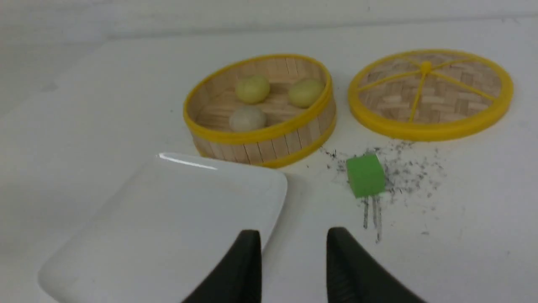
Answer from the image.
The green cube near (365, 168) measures 0.04 metres across.
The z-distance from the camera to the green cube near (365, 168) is 0.43 metres.
